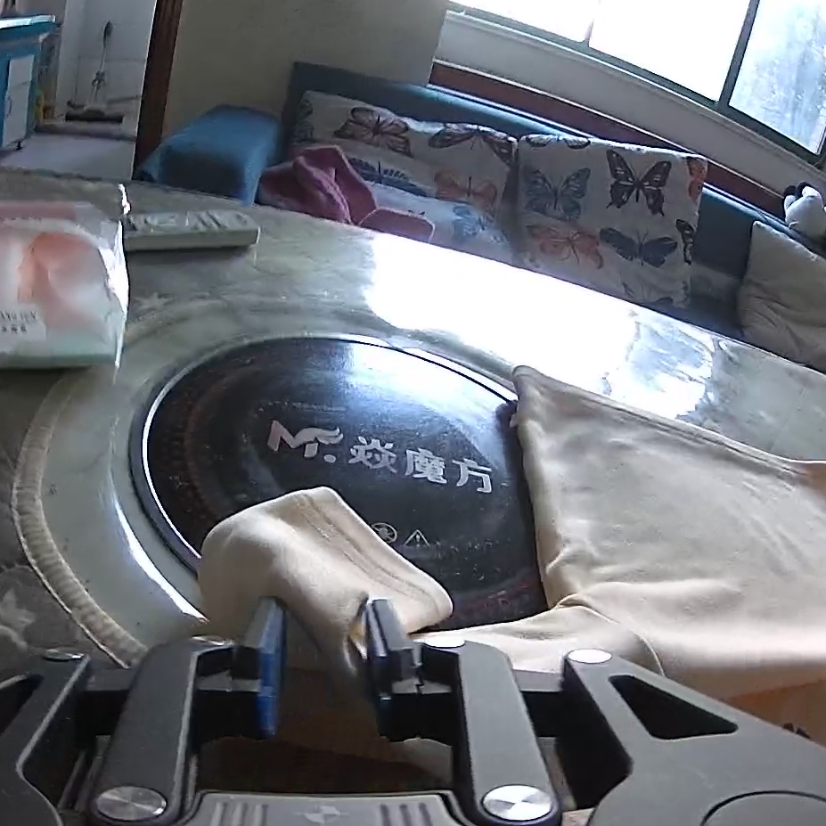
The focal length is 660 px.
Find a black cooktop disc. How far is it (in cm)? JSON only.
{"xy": [407, 435], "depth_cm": 34.2}
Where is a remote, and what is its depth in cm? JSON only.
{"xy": [219, 226], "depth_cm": 47.8}
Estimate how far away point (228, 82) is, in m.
1.77
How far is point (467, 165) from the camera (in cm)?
168.3
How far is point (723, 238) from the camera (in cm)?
180.8
